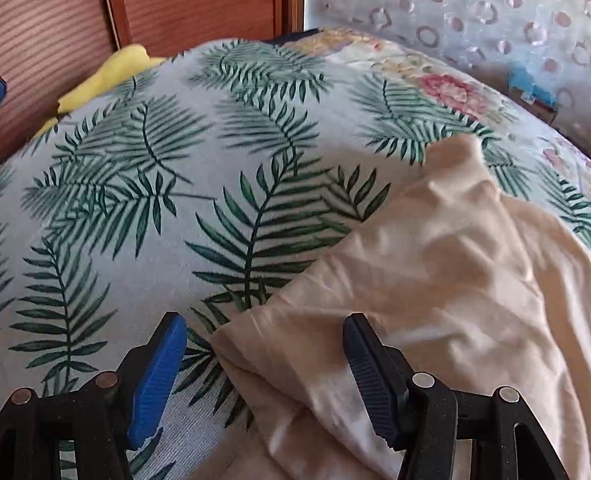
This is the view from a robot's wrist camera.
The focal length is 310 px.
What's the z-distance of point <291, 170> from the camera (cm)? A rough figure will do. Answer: ~20 centimeters
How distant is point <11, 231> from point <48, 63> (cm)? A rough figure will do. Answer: ~68 centimeters
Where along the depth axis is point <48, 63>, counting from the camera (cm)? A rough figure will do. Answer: ~50 centimeters
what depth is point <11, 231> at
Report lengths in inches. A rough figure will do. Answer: ~6 inches
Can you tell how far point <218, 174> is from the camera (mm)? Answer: ~197 millimeters
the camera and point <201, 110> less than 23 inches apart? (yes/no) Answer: Yes
